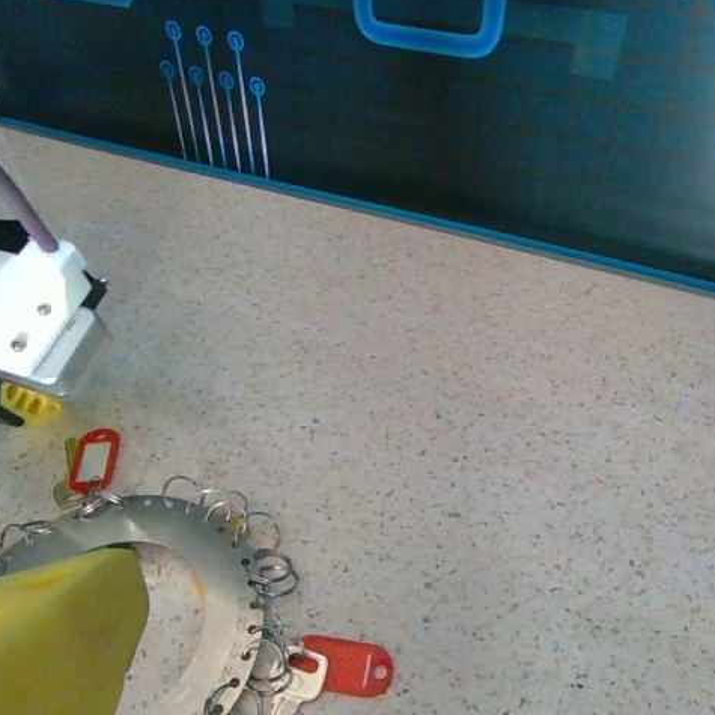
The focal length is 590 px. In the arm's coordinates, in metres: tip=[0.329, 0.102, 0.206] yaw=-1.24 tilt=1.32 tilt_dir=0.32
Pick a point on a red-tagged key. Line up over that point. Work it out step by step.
Red-tagged key: at (95, 462)
Spot straight below the gripper: below the picture
Error right in the picture ≈ -0.187 m
Error up in the picture ≈ 0.170 m
Picture right, in the arm's axes = (cos(yaw), sin(yaw)) = (cos(-1.24), sin(-1.24)) = (0.325, -0.946)
Picture up, in the arm's axes = (-sin(yaw), cos(yaw)) = (0.946, 0.325)
Move = error right × picture right + error up × picture up = -0.187 × (0.325, -0.946) + 0.170 × (0.946, 0.325) = (0.100, 0.232) m
New position = tip + move = (0.329, 0.102) + (0.100, 0.232) = (0.429, 0.334) m
Length of the move = √(0.100² + 0.232²) = 0.253 m
Lined up already (within 0.02 m)? 0.253 ≥ 0.02, so no
